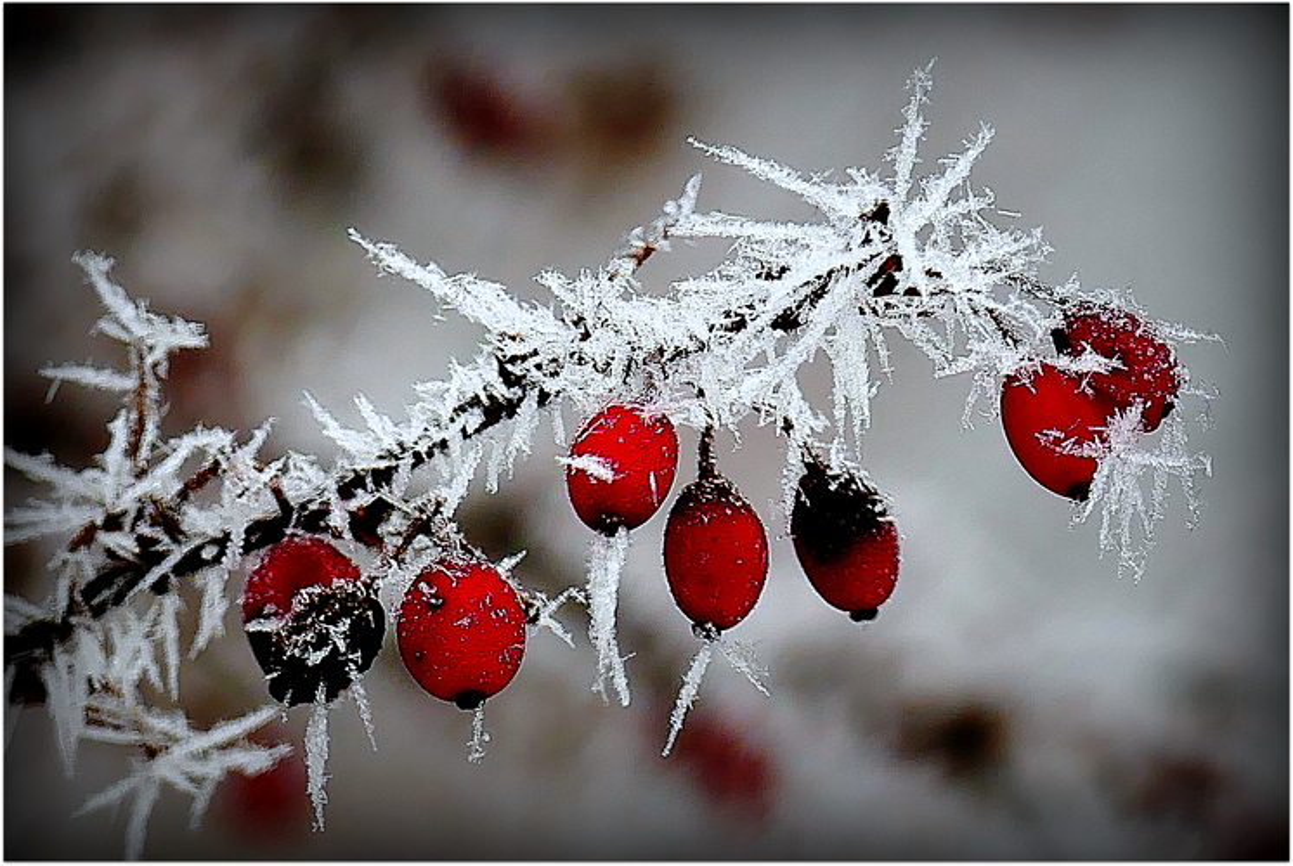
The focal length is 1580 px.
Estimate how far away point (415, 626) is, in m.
0.123
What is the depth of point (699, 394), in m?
0.118
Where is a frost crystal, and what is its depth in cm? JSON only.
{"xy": [605, 610], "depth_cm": 12.0}
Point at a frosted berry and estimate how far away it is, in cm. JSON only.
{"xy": [311, 619], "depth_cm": 12.0}
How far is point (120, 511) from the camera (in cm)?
12.5
